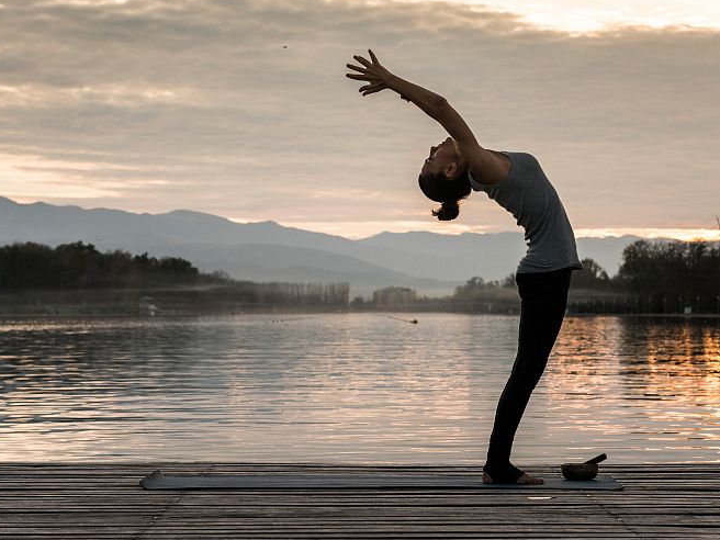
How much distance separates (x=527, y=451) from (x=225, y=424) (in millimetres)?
7560

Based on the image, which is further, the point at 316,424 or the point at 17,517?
the point at 316,424

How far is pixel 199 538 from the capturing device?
6.40 m

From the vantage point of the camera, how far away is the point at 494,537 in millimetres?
6406

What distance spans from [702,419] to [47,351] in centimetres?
4626

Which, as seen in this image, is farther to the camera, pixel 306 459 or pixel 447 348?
pixel 447 348

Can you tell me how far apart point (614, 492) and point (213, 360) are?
49.8 metres

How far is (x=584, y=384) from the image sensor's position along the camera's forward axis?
130 ft

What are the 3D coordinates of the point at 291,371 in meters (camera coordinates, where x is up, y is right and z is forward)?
(-4.23, -2.86, 47.91)

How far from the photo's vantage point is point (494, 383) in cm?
4031

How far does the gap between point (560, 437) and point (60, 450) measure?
9.87 m

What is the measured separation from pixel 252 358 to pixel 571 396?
2811cm

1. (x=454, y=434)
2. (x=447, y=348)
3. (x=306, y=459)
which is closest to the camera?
(x=306, y=459)

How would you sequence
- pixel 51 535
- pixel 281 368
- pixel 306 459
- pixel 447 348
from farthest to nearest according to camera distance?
1. pixel 447 348
2. pixel 281 368
3. pixel 306 459
4. pixel 51 535

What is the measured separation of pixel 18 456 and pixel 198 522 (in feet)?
45.6

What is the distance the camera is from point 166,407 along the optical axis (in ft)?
97.7

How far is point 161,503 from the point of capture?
7427mm

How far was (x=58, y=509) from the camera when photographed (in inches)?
286

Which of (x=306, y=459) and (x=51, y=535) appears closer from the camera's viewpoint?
(x=51, y=535)

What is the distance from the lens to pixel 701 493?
7762 mm

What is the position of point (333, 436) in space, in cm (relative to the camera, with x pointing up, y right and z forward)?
(-336, -54, 2323)

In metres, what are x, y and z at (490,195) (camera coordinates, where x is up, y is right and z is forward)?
(0.47, 0.82, 7.23)

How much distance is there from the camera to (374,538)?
6.40 metres
